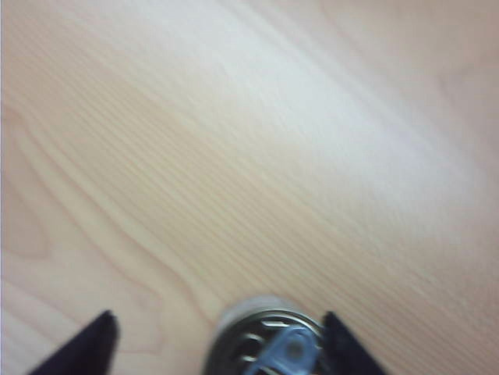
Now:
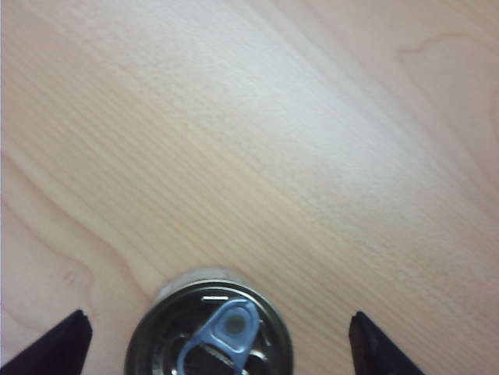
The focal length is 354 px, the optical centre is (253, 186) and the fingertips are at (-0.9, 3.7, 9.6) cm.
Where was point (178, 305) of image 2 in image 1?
[241, 331]
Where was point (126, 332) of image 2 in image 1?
[196, 355]
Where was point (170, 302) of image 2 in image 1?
[235, 329]
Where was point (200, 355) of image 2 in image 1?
out of view
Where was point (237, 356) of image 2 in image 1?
out of view
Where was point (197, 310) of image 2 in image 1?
[256, 335]
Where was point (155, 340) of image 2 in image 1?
[223, 363]
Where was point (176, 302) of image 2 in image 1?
[240, 329]
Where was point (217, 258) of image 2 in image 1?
[271, 285]
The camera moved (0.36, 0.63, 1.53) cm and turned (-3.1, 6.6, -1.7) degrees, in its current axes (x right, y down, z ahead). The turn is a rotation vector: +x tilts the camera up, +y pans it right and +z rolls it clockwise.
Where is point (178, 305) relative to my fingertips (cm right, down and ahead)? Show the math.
In image 1: (241, 331)
Lens distortion: small
Corrected for the turn = (241, 331) rotated by (3.1, -6.6, 1.7) degrees = (196, 310)
Shift in x = 196 - 178 = 18 px
Pixels from centre = 196 - 253 = -57 px
Depth = (focal length * move right - pixels from centre * move ahead) / shift = (354 * 0.36 - (-57) * 1.53) / 18 = (127.44 - (-87.21)) / 18 = 214.65 / 18 = 11.9 cm
Right of the camera = (x - centre x) * depth / focal length = (178 - 253) * 11.9 / 354 = -2.5 cm
Down from the camera = (y - centre y) * depth / focal length = (305 - 186) * 11.9 / 354 = 4.0 cm
From the fingertips = (right, down, depth) - fingertips = (-2.5, 4.0, 11.9) - (-0.9, 3.7, 9.6) = (-1.6, 0.3, 2.3) cm
Would closing now pinch that exact spot? no
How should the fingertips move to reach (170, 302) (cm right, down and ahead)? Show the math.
In image 1: (235, 329)
Lens distortion: small
Corrected for the turn = (235, 329) rotated by (3.1, -6.6, 1.7) degrees = (191, 308)
Shift in x = 191 - 170 = 21 px
Pixels from centre = 191 - 253 = -62 px
Depth = (focal length * move right - pixels from centre * move ahead) / shift = (354 * 0.36 - (-62) * 1.53) / 21 = (127.44 - (-94.86)) / 21 = 222.3 / 21 = 10.6 cm
Right of the camera = (x - centre x) * depth / focal length = (170 - 253) * 10.6 / 354 = -2.5 cm
Down from the camera = (y - centre y) * depth / focal length = (302 - 186) * 10.6 / 354 = 3.5 cm
From the fingertips = (right, down, depth) - fingertips = (-2.5, 3.5, 10.6) - (-0.9, 3.7, 9.6) = (-1.6, -0.2, 1.0) cm
Would closing now pinch that exact spot? maybe
